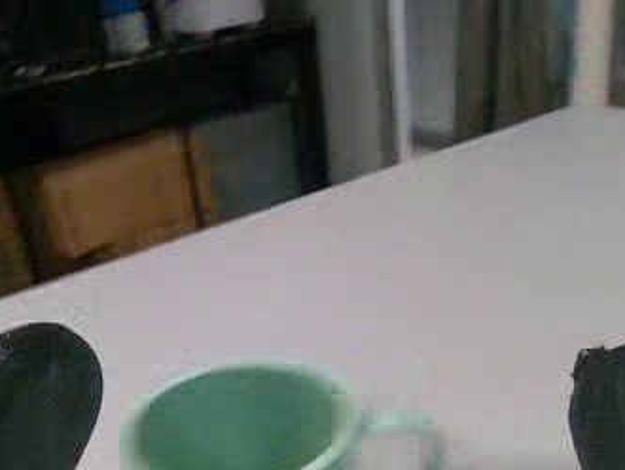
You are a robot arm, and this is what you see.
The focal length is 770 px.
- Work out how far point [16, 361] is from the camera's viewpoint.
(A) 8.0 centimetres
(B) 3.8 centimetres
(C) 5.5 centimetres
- (A) 8.0 centimetres
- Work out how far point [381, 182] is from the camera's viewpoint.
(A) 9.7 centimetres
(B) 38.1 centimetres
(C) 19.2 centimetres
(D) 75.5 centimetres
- (D) 75.5 centimetres
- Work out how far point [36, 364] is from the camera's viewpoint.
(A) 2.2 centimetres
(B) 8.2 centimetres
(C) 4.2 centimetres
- (B) 8.2 centimetres
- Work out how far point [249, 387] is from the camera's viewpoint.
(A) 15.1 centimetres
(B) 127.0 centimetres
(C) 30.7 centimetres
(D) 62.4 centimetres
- (C) 30.7 centimetres
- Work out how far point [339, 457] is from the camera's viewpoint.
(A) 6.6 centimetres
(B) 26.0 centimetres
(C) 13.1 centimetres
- (B) 26.0 centimetres
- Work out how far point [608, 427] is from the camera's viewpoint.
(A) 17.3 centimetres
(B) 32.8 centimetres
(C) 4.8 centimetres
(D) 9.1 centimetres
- (D) 9.1 centimetres
